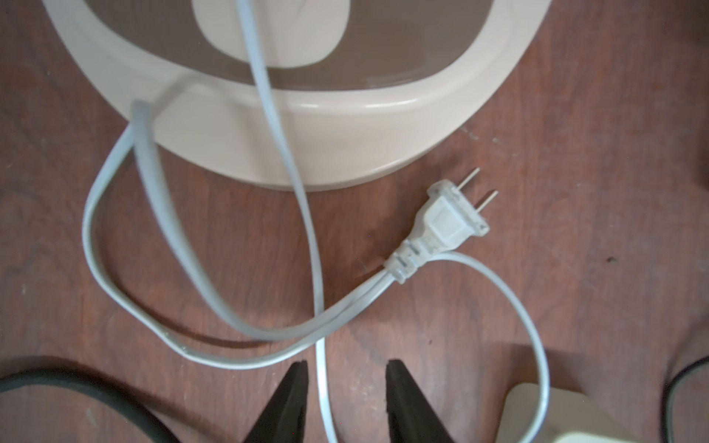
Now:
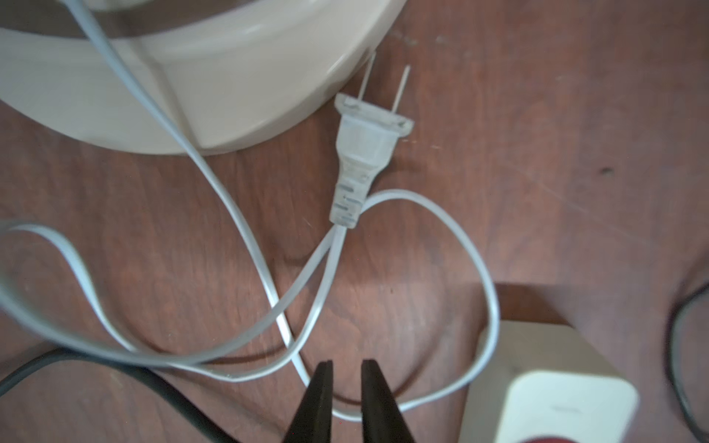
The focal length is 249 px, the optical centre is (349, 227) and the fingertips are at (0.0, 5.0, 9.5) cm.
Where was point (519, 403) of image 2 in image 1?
out of view
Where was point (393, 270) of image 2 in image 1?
[435, 321]
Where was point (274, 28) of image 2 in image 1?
[388, 109]
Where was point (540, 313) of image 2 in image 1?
[559, 378]
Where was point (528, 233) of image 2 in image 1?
[553, 302]
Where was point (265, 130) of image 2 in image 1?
[353, 179]
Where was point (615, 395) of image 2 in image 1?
out of view
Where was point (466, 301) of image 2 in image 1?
[496, 359]
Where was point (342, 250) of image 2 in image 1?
[383, 291]
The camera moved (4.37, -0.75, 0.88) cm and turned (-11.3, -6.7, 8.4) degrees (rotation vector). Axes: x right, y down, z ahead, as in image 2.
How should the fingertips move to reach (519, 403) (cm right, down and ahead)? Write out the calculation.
In image 1: out of view, so can't triangulate
Depth by eye ≈ 9.9 cm
Right of the camera ≈ 6.8 cm
Down from the camera ≈ 6.6 cm
From the fingertips = (right, down, depth) - fingertips = (6.8, 6.6, 9.9) - (0.0, 5.0, 9.5) = (6.8, 1.6, 0.4) cm
Between the fingers? no
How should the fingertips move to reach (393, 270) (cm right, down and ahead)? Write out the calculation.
In image 1: (435, 321)
Lens distortion: small
Corrected for the turn = (435, 321) rotated by (11.3, 6.7, -8.4) degrees = (473, 256)
Shift in x = 473 - 393 = 80 px
Pixels from centre = 473 - 349 = 124 px
Depth = (focal length × move right - pixels from centre × move ahead) / shift = (249 × 4.37 - 124 × 0.88) / 80 = (1088.13 - 109.12) / 80 = 979.01 / 80 = 12.2 cm
Right of the camera = (x - centre x) × depth / focal length = (393 - 349) × 12.2 / 249 = 2.2 cm
Down from the camera = (y - centre y) × depth / focal length = (270 - 227) × 12.2 / 249 = 2.1 cm
From the fingertips = (right, down, depth) - fingertips = (2.2, 2.1, 12.2) - (0.0, 5.0, 9.5) = (2.2, -2.9, 2.7) cm
Between the fingers? no
